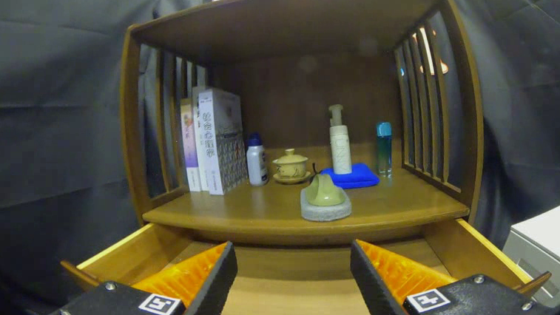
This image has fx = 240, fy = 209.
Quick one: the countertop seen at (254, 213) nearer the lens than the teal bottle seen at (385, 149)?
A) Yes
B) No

A

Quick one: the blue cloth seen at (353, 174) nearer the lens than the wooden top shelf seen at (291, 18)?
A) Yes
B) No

B

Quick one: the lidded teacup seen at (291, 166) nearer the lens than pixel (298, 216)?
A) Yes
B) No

B

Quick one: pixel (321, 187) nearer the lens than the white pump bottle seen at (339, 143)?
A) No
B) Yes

B

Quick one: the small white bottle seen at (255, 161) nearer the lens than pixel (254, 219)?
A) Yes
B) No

B

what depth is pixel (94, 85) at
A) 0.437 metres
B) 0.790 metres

B

